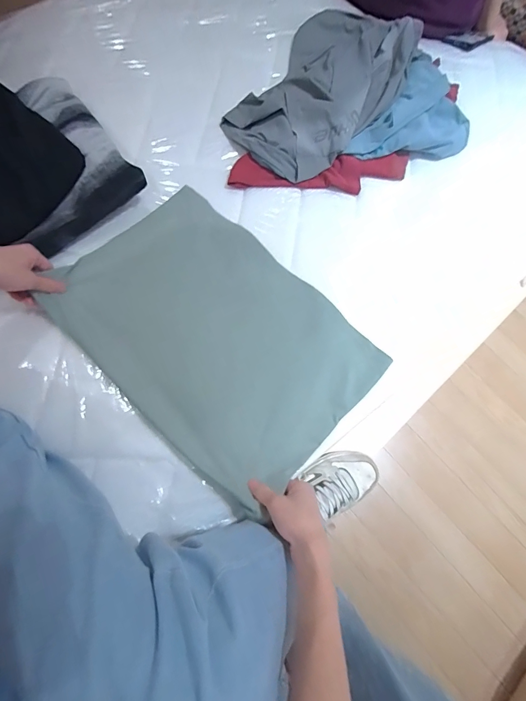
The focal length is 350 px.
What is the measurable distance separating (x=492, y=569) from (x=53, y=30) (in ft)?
5.336

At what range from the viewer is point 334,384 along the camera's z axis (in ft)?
1.714

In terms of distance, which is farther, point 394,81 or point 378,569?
point 378,569

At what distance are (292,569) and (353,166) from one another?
64.6 cm

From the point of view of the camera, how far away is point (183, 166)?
63.5 centimetres

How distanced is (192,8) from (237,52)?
0.143 meters

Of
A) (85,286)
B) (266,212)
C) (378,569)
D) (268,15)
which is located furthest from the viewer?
(378,569)

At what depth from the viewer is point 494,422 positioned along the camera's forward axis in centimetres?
104.8

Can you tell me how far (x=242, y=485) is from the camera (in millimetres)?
458

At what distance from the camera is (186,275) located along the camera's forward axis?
0.553 meters

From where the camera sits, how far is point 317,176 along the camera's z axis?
24.95 inches

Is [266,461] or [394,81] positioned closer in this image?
[266,461]

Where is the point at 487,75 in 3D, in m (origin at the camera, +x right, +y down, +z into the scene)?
(0.493, -0.605, 0.765)

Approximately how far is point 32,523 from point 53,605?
0.263ft

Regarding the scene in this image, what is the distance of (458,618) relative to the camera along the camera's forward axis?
35.39 inches

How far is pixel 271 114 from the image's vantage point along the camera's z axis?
2.050 feet

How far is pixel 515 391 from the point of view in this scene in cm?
105.0

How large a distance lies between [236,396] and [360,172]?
470mm

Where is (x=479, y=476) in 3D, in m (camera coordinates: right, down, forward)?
(0.643, 0.375, 1.033)

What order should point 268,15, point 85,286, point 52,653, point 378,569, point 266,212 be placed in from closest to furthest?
1. point 52,653
2. point 85,286
3. point 266,212
4. point 268,15
5. point 378,569

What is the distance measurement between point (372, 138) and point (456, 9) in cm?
47.6

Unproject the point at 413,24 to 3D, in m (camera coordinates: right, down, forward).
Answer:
(0.297, -0.645, 0.690)

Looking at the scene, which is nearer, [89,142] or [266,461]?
[266,461]
